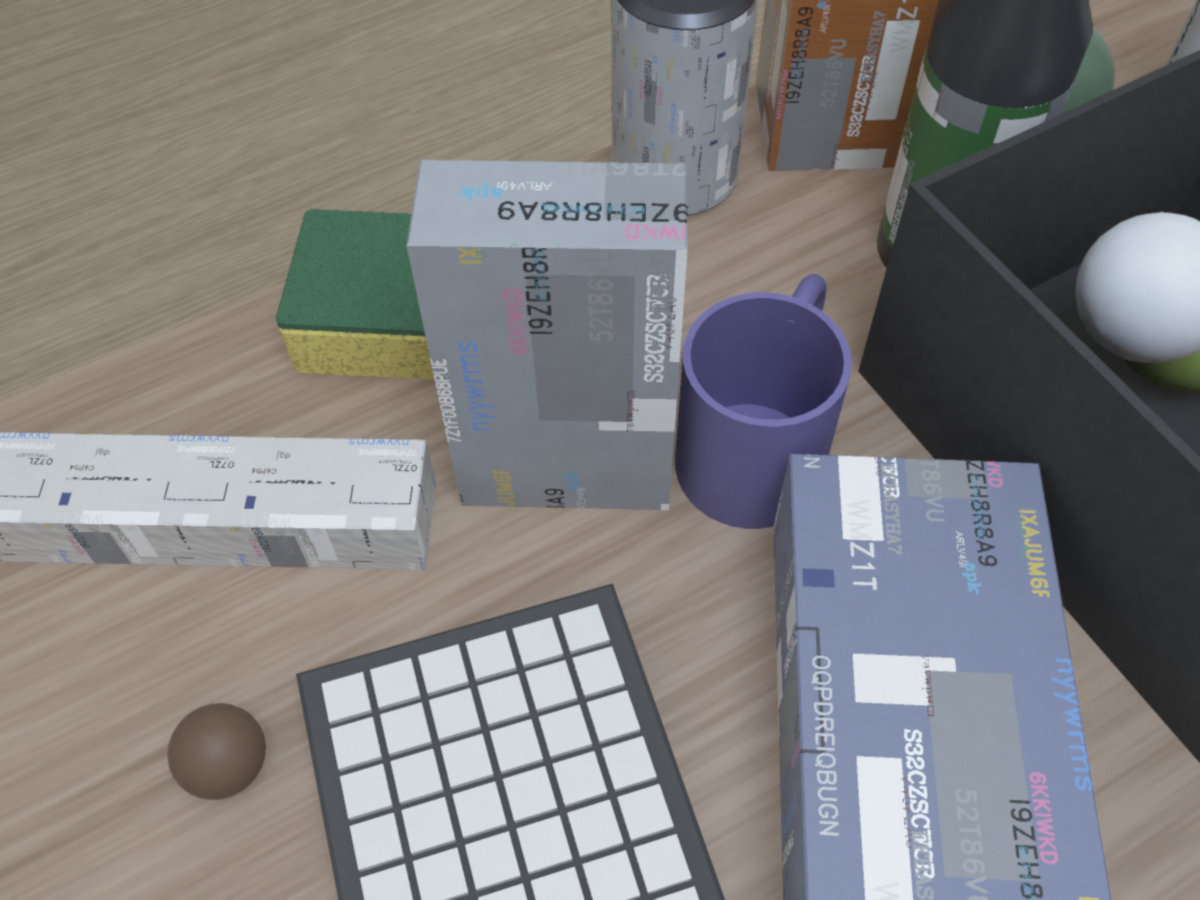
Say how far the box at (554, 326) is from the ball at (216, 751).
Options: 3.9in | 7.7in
7.7in
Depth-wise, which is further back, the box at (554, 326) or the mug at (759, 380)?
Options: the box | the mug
the mug
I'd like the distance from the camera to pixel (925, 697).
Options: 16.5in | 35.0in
16.5in
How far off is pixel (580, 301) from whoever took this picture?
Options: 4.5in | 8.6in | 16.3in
16.3in
